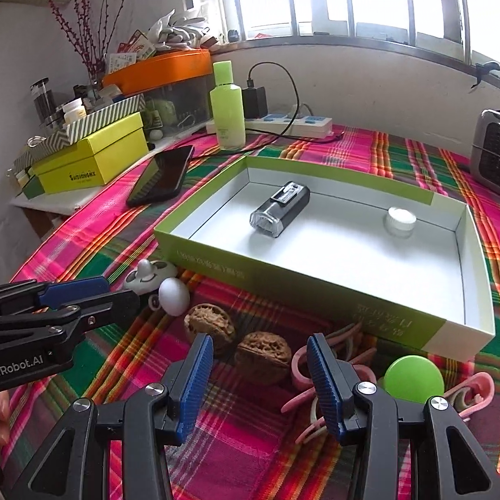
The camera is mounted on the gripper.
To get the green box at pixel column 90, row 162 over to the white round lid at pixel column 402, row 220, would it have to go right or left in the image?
right
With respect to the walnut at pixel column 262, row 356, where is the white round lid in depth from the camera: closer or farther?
farther
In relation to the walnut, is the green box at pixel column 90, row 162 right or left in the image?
left
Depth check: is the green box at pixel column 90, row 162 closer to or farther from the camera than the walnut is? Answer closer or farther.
farther
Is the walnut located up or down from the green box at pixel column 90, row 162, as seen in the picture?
down
